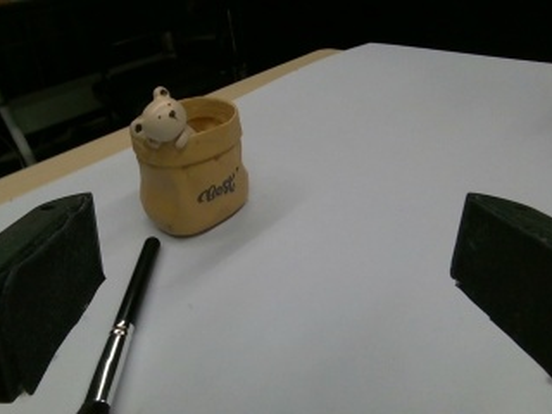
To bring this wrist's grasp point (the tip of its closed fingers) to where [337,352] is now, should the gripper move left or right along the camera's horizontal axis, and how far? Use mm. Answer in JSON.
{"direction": "right", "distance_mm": 29}

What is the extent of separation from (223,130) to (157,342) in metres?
0.138

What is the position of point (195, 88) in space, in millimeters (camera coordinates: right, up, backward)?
(-266, 390, -1220)

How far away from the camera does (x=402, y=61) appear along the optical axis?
1.853ft

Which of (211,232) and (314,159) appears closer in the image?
(211,232)

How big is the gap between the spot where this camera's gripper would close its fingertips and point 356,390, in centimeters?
11.4

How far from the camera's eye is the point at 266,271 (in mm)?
242

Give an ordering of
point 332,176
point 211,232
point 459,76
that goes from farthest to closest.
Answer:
point 459,76 → point 332,176 → point 211,232

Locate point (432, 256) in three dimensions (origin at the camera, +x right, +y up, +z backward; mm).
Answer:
(99, -32, -247)

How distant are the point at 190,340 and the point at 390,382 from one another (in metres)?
0.104

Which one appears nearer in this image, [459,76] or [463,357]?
[463,357]

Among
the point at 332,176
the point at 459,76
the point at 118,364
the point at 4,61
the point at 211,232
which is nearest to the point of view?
the point at 118,364

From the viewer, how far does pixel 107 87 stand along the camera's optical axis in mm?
1197

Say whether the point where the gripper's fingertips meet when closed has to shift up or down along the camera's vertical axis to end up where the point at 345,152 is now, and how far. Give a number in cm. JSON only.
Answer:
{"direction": "up", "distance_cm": 5.3}

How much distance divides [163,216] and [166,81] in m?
1.098

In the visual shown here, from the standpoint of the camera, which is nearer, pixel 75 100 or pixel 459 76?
pixel 459 76

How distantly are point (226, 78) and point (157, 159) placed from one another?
1139 mm

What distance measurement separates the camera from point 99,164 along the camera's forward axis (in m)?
0.371

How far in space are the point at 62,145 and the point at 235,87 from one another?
1.563m

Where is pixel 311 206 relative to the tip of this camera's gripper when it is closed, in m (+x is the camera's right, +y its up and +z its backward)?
(0.025, 0.003, -0.183)

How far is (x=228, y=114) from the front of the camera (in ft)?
0.914

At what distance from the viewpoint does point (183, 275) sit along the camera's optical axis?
0.243 metres

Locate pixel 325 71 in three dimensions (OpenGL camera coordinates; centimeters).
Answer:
(7.0, 19.6, -54.7)

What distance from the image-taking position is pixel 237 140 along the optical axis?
10.43 inches

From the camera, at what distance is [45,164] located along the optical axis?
16.57 inches

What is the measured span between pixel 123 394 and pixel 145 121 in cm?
14.8

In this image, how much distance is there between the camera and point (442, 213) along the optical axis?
0.921ft
